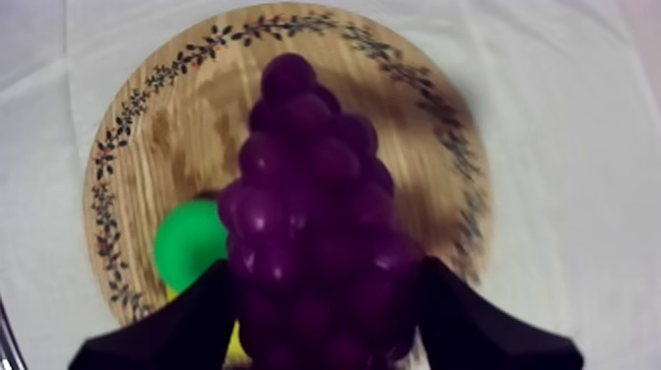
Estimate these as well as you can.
Looking at this photo, what's the depth of the board located at [139, 157] (m)? Answer in JSON.
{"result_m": 0.254}
Can you tell how far the point at [82, 139] is from the camera (m)? Answer in JSON.
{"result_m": 0.257}
Depth of the point at [338, 41] from the viewer (m)? Answer in JSON.
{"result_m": 0.262}
Please estimate how far the point at [618, 215] lies from the board located at [139, 157]. Measure in m. Answer in JSON.
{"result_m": 0.399}
Based on this photo, what's the distance between the point at [338, 41] and the point at [471, 207] (m)? Answer in JSON.
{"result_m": 0.151}
How far off is the point at [355, 100] from whoever took this picture (m)? Answer in JSON.
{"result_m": 0.264}
